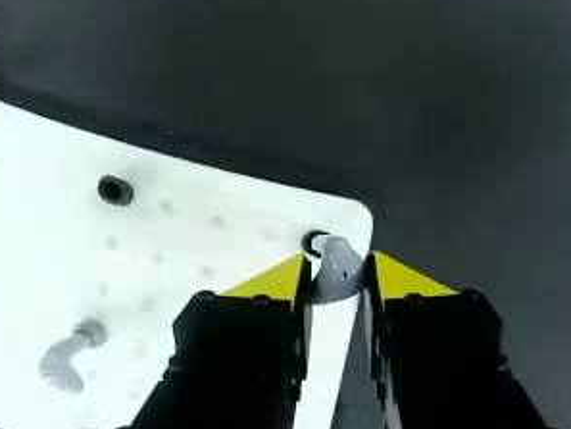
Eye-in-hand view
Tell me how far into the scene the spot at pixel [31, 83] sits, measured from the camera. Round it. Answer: About 16 centimeters
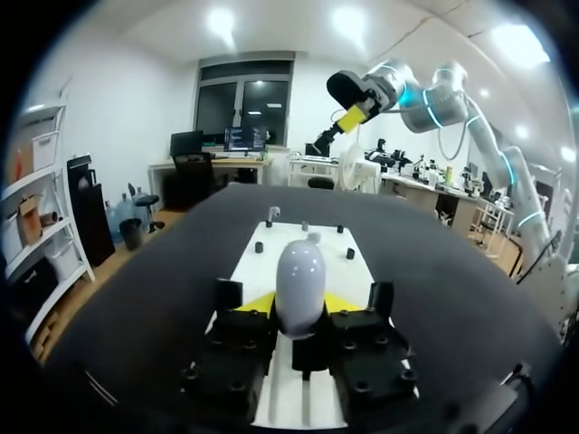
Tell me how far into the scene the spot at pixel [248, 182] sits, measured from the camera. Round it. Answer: About 222 centimeters
